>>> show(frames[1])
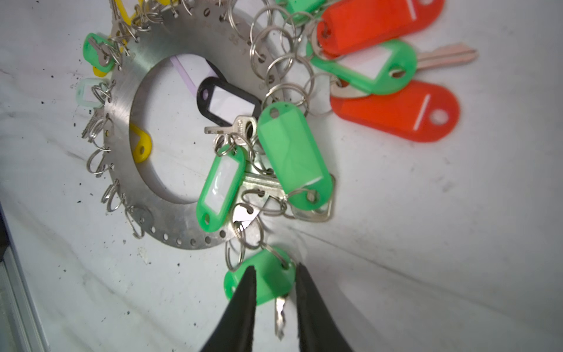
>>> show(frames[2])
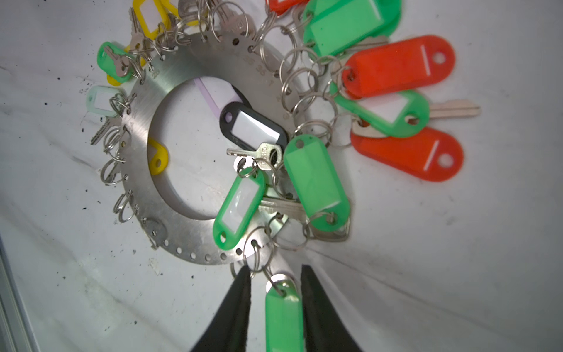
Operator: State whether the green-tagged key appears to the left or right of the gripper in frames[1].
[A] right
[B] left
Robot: [B]
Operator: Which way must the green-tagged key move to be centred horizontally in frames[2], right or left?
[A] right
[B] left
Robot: [B]
